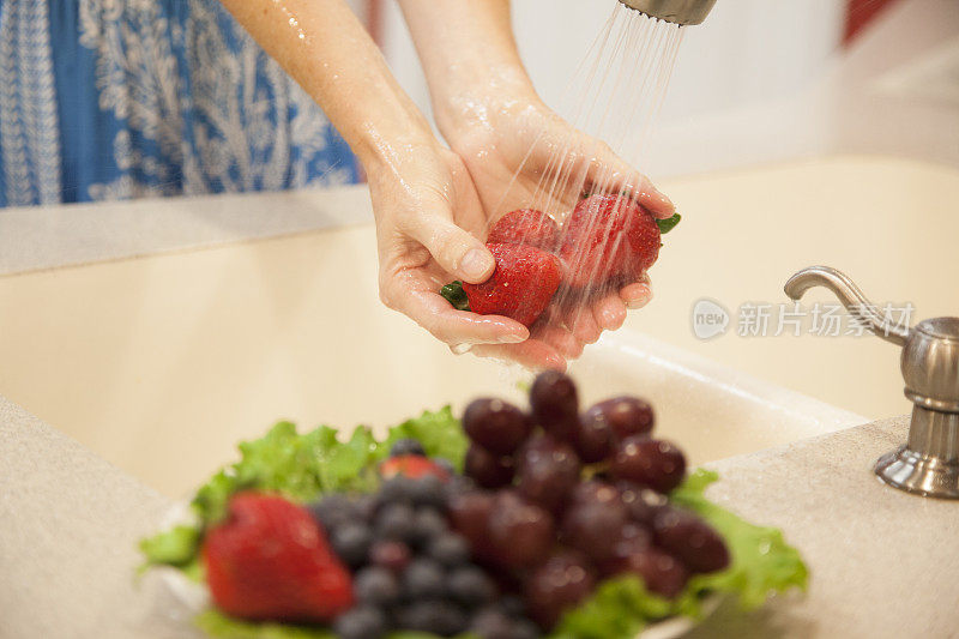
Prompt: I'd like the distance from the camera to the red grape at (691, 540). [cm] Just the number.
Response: 48.6

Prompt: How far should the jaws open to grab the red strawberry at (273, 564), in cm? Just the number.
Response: 3.6

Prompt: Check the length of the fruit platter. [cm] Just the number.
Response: 19.4

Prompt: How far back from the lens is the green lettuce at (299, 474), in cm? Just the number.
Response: 55.0

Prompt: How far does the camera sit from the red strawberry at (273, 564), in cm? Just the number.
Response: 45.1

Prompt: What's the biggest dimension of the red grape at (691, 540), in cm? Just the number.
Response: 2.7

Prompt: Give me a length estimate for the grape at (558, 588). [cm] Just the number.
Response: 2.3

